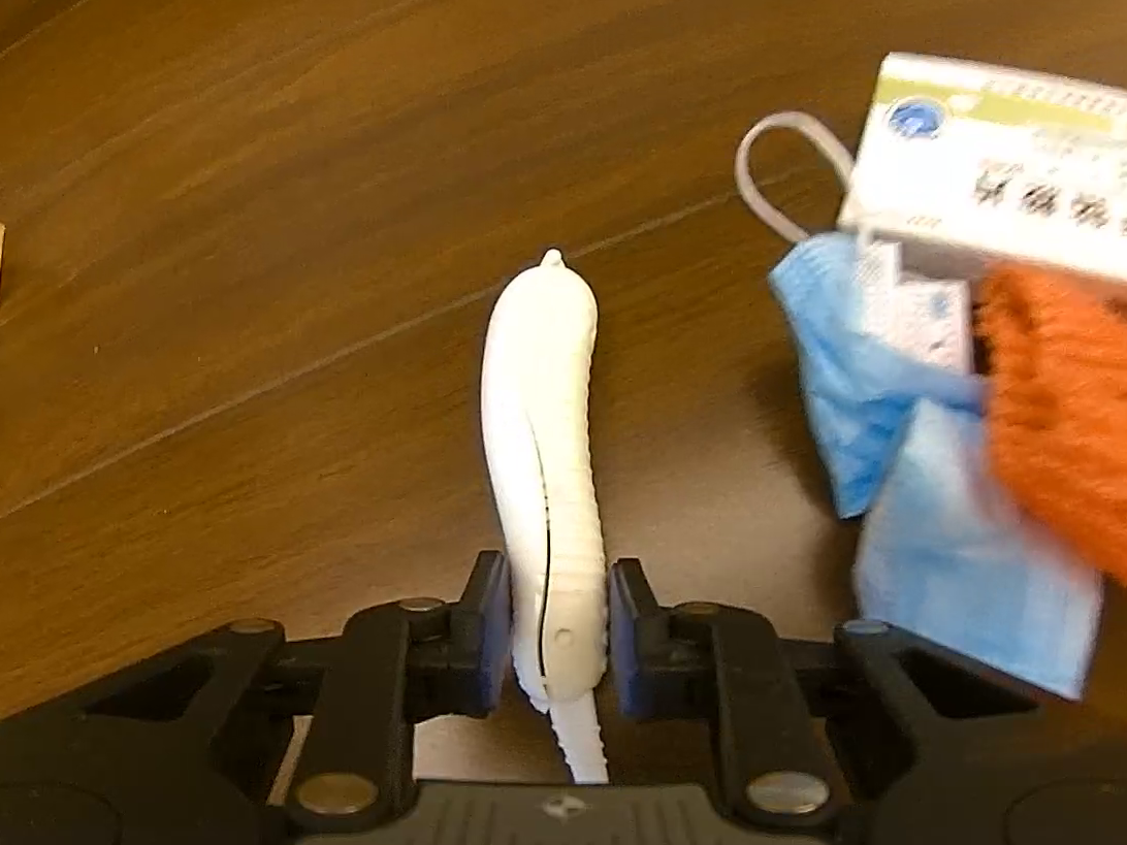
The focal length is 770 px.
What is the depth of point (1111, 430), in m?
0.121
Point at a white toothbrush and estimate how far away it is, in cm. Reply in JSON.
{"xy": [545, 452], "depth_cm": 15.1}
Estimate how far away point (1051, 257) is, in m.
0.160
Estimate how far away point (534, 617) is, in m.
0.138
